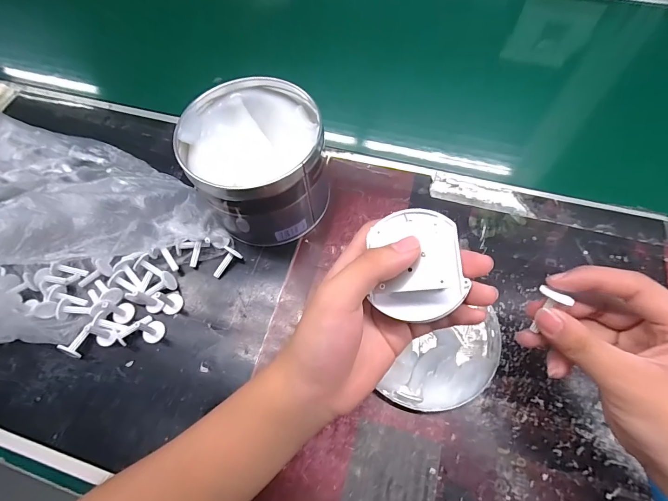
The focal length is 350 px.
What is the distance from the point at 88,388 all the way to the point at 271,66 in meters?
2.023

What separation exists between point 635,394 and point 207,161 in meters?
0.371

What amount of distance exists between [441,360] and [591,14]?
632mm

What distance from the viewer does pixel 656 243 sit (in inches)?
13.61

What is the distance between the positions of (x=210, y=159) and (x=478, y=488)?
36.6 centimetres

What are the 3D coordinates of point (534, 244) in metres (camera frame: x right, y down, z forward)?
(0.203, -0.006, 0.351)

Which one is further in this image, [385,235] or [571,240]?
[571,240]

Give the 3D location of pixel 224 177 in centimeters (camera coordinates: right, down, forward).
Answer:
(-11.2, -7.4, 35.4)

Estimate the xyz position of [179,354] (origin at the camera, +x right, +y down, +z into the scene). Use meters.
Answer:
(-0.146, 0.098, 0.329)

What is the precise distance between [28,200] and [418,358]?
36.3 centimetres

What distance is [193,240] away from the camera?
0.352 metres

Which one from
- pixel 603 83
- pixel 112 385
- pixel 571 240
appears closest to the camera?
pixel 112 385

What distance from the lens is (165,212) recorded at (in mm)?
349

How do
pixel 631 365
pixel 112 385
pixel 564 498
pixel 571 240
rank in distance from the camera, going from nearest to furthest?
pixel 631 365 < pixel 564 498 < pixel 112 385 < pixel 571 240

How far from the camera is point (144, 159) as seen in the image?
1.353 feet

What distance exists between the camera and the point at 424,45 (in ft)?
4.356

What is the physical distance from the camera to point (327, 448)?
11.18 inches

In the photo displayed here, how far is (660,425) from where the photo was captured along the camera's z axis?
19.3 cm

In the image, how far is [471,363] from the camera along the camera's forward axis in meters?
0.301

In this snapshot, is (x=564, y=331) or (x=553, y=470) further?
(x=553, y=470)

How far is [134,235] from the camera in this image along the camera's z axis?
324 mm

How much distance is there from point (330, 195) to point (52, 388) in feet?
1.041

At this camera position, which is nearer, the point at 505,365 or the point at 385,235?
the point at 385,235
